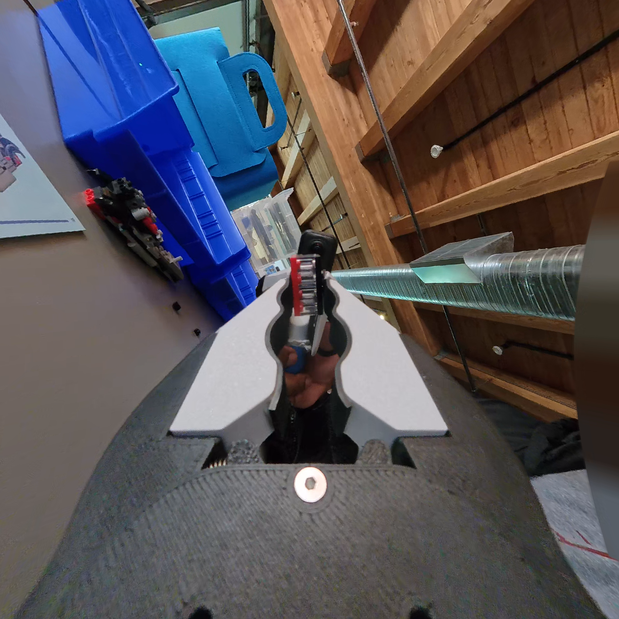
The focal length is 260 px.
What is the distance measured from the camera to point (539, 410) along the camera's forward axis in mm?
2971

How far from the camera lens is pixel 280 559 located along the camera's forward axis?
0.136 ft

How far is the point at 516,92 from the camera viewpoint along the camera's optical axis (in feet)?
6.820

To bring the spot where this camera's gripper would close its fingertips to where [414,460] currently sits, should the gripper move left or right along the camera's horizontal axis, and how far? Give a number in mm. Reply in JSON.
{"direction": "right", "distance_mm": 23}

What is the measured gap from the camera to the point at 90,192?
200 mm

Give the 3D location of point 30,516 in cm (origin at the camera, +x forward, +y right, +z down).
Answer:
(7.3, -7.9, 5.8)

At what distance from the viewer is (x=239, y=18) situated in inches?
168.32

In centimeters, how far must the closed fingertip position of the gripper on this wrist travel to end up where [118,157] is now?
20.9

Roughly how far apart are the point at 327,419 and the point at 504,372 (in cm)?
426.8

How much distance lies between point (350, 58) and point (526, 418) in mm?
4826

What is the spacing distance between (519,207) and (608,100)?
0.850 m

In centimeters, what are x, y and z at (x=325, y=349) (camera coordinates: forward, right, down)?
(26.0, 1.6, 4.0)

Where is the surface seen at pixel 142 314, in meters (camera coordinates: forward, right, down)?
(0.200, -0.128, 0.004)

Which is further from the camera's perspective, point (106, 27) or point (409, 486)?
point (106, 27)

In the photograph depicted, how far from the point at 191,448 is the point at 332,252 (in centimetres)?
27.2

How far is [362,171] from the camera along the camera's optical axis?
154.61 inches

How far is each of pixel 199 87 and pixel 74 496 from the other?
2.356 feet

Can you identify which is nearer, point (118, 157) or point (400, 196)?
point (118, 157)

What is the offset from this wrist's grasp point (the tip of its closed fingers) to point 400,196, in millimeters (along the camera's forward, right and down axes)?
(3743, 1361, -1683)

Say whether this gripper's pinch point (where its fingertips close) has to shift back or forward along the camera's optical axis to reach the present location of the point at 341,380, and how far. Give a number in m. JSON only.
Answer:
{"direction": "back", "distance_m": 0.076}

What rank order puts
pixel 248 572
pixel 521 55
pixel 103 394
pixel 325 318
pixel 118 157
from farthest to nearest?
1. pixel 521 55
2. pixel 118 157
3. pixel 325 318
4. pixel 103 394
5. pixel 248 572

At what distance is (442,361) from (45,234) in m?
4.758

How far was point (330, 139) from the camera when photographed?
12.424ft

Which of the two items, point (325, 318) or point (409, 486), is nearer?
point (409, 486)

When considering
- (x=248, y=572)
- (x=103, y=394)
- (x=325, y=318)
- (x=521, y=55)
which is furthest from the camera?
(x=521, y=55)

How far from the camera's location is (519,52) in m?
1.952

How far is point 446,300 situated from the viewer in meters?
2.519
